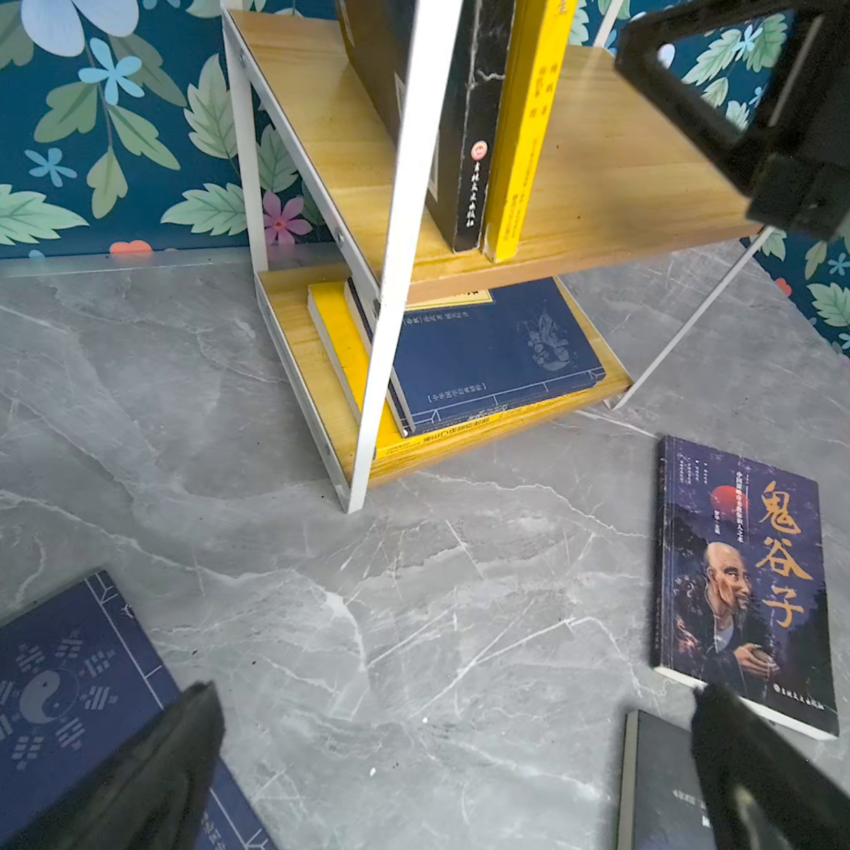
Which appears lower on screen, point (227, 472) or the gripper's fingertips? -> The gripper's fingertips
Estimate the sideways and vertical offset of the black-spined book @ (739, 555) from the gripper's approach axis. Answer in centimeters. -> Right 24.7 cm, down 18.5 cm
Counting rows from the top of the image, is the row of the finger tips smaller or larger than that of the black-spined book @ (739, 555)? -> Larger
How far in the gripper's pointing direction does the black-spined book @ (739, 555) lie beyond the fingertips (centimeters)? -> Around 26.4 cm
